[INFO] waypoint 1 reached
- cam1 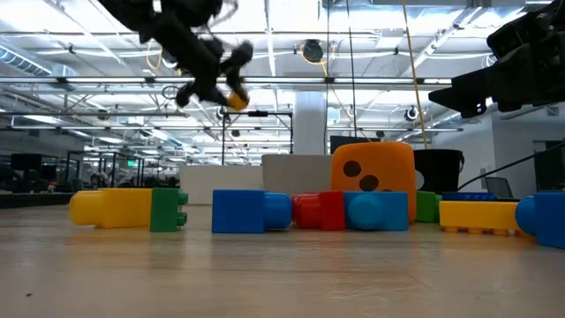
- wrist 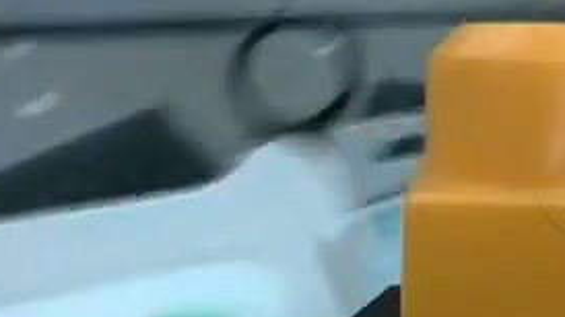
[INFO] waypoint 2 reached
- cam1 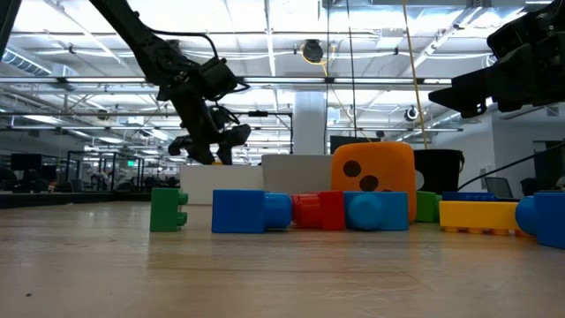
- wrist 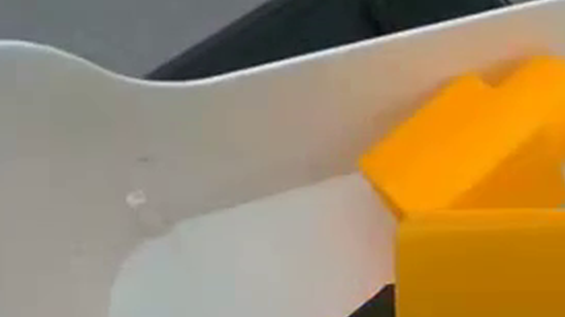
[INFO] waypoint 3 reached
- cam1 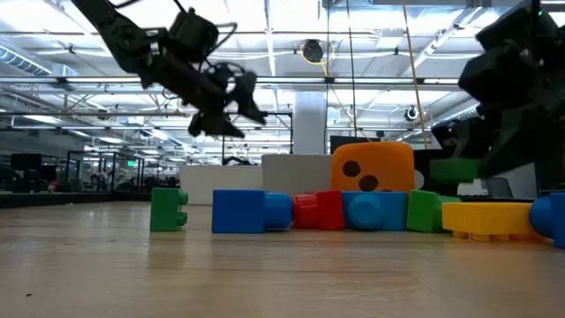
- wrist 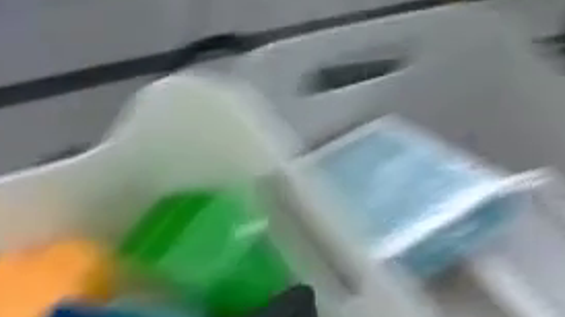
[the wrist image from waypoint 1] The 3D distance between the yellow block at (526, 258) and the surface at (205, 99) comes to 152.9 centimetres.
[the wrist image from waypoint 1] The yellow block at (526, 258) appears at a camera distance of 7.6 centimetres.
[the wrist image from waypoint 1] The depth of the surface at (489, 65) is 7.9 centimetres.
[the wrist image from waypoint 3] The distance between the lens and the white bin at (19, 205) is 24.4 centimetres.
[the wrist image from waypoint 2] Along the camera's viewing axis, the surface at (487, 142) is 15.7 centimetres out.
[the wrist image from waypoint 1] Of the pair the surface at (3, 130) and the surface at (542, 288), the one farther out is the surface at (3, 130).
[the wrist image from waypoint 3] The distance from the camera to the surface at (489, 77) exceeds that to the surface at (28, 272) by 7.7 centimetres.
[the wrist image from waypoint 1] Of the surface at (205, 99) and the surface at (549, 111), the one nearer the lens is the surface at (549, 111).
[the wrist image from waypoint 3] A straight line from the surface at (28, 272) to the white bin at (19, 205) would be 2.3 centimetres long.
